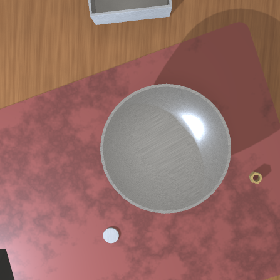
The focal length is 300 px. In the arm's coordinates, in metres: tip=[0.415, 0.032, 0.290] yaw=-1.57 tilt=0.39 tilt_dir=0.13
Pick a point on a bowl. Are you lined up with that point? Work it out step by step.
Bowl: pixel (165, 148)
Where the gripper would land: (153, 146)
Offset right in the picture ≈ 0.014 m
Offset up in the picture ≈ -0.003 m
Picture right, in the arm's axes = (cos(yaw), sin(yaw)) = (cos(-1.57), sin(-1.57)) = (0.001, -1.000)
Picture up, in the arm's axes = (-sin(yaw), cos(yaw)) = (1.000, 0.001)
Move = offset right × picture right + offset up × picture up = 0.014 × (0.001, -1.000) + (-0.003) × (1.000, 0.001) = (-0.003, -0.014) m
Target = tip + move = (0.415, 0.032) + (-0.003, -0.014) = (0.412, 0.018) m
Distance to move = √((-0.003)² + (-0.014)²) = 0.014 m
Lined up (within 0.02 m)? 0.014 < 0.02, so yes
